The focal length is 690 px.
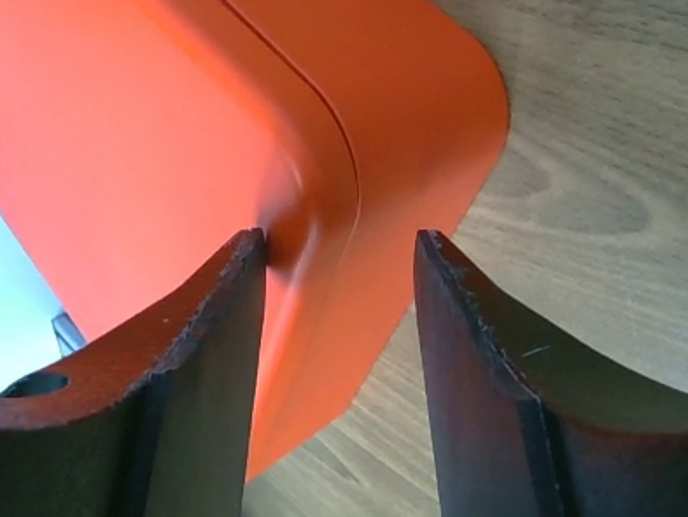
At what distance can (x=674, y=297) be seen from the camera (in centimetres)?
15.9

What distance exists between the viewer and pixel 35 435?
0.05m

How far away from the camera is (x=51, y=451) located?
0.05 metres

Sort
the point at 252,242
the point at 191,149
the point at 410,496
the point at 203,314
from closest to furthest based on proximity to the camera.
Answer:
the point at 203,314 → the point at 252,242 → the point at 191,149 → the point at 410,496

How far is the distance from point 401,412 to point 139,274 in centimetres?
10.7

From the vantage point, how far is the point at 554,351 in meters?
0.09

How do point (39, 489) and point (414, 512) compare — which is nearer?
point (39, 489)

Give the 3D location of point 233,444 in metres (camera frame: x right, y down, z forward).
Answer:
(-0.019, 0.032, 0.119)

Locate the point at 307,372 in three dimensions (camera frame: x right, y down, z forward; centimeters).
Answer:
(-1.0, 3.2, 19.3)

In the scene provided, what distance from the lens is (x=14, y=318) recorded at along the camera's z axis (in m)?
0.54

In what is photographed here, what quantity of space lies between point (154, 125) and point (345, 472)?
18.8 centimetres

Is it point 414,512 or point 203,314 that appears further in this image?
point 414,512

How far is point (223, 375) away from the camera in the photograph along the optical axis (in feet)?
0.36

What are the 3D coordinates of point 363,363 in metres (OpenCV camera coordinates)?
(0.007, 0.036, 0.239)

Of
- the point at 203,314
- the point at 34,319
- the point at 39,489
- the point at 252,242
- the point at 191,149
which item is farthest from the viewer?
the point at 34,319

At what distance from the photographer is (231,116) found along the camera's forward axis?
0.476ft

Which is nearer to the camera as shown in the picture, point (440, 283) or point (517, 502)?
point (517, 502)

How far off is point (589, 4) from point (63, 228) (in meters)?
0.20

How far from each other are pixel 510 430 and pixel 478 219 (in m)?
0.13

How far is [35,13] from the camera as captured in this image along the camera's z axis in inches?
7.77

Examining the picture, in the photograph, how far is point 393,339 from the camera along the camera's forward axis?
248 mm

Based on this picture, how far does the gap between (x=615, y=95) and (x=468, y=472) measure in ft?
0.33
